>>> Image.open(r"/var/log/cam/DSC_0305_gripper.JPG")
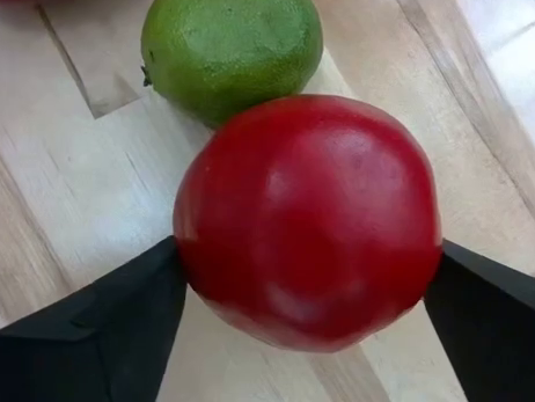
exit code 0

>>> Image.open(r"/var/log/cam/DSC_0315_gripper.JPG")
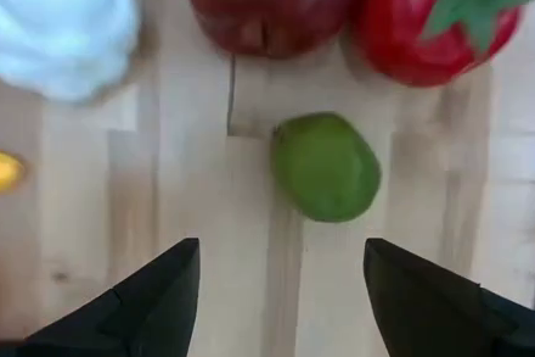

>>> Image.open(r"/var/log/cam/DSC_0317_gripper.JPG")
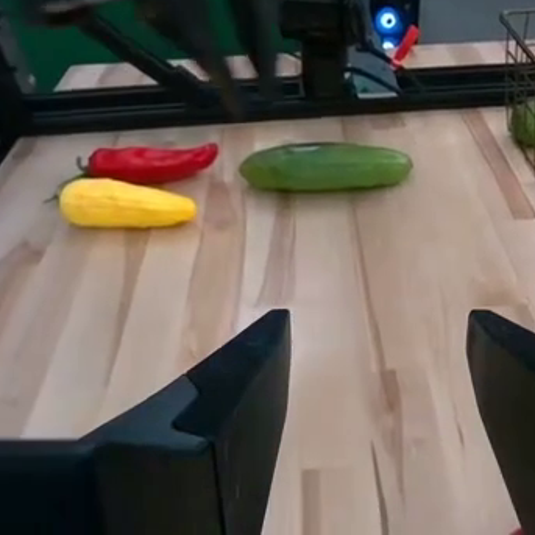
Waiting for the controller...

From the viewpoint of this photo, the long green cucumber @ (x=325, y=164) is 472 mm away.
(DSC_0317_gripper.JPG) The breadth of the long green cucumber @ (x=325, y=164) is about 46 mm.
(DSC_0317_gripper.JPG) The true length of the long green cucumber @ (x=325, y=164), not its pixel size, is 165 mm.
